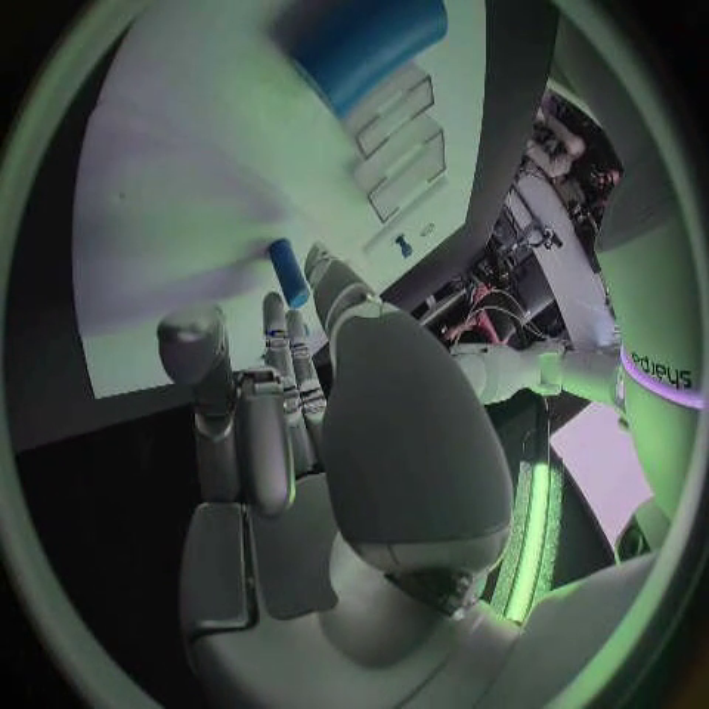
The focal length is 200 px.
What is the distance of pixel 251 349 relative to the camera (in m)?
0.24

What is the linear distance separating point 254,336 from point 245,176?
0.16 metres

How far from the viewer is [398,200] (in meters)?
0.14

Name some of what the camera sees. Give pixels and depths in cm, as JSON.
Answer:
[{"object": "small blue peg", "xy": [284, 271], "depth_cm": 12.1}]

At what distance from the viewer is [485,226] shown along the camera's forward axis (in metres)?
0.36

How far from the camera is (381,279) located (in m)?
0.30

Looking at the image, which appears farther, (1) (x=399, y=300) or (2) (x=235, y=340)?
(1) (x=399, y=300)

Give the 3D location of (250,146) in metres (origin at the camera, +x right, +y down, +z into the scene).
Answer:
(-0.049, -0.082, 0.070)

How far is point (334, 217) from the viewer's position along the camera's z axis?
14.5 cm

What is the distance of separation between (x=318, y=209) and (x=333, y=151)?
0.04 meters

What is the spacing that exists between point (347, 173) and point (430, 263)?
1.018ft

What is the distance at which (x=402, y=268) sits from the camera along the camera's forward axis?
30.0 cm

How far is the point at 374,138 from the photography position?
89 mm

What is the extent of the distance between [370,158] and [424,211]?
0.399ft

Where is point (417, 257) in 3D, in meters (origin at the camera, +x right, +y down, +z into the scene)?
(0.113, -0.126, 0.300)

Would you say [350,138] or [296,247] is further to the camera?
[296,247]

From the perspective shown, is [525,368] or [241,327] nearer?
[241,327]

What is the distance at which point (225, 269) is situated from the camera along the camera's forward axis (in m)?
0.12
